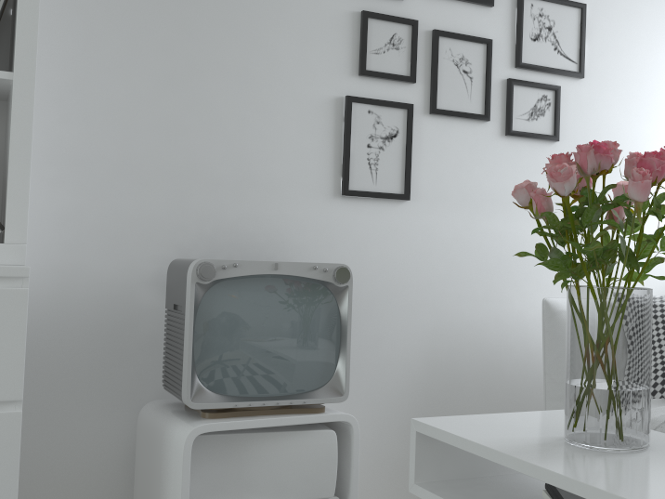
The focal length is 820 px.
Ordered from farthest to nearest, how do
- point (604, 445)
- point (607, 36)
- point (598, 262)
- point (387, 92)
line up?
1. point (607, 36)
2. point (387, 92)
3. point (598, 262)
4. point (604, 445)

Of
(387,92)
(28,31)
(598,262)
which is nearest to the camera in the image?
(598,262)

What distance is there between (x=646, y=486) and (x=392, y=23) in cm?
170

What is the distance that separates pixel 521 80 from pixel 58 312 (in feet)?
5.40

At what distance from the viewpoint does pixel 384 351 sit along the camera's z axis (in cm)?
256

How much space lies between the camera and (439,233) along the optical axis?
104 inches

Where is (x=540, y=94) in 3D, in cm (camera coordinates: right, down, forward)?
(72, -53, 280)

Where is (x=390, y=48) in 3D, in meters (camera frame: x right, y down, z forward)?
(0.18, -0.63, 2.57)

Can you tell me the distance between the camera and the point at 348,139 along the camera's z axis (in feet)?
8.20

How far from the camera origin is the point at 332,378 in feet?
6.85

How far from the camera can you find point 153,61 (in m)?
2.28

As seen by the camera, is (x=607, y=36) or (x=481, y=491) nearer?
(x=481, y=491)

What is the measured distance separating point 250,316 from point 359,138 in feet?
2.56

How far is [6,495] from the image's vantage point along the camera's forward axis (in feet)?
5.65

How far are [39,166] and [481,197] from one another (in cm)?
137

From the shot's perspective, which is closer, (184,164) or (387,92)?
(184,164)

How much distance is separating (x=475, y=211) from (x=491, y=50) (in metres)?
0.54

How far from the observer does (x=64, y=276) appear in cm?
219

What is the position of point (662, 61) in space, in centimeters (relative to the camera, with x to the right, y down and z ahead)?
(124, -71, 304)

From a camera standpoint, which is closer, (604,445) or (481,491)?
(604,445)

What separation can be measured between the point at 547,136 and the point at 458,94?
0.38 meters

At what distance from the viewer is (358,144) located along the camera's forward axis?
2.52m

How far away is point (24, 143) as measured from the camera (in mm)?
1860
